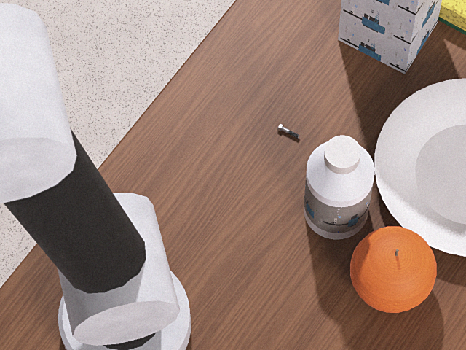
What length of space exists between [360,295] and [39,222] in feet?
1.258

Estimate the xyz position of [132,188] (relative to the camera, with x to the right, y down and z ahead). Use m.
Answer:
(-0.091, 0.012, 1.445)

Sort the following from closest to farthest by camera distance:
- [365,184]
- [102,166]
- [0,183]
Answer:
[0,183], [365,184], [102,166]

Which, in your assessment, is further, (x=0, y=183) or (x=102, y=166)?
(x=102, y=166)

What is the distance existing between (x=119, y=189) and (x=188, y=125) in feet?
0.291

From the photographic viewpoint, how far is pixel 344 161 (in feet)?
4.329

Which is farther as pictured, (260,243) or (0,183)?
(260,243)

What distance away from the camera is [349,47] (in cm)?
150.3

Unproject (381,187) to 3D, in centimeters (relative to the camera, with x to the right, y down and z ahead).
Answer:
(13.2, 1.1, 141.8)

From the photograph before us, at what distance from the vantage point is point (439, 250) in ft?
4.647

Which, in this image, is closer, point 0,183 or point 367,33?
point 0,183

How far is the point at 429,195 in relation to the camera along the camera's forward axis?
4.705 ft

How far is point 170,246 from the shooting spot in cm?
142.2

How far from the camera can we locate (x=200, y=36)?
2.290 meters

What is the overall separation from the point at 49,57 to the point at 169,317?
0.342 metres

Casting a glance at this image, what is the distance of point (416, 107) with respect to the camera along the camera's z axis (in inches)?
57.31

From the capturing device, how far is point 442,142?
57.32 inches

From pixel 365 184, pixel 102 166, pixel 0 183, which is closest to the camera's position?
pixel 0 183

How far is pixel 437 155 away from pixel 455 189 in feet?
0.121

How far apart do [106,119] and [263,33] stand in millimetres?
757

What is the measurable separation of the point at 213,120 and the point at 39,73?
52.7cm

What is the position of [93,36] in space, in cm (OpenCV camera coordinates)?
(-20.0, -19.8, 229.2)

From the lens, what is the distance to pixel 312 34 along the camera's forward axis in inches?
59.40
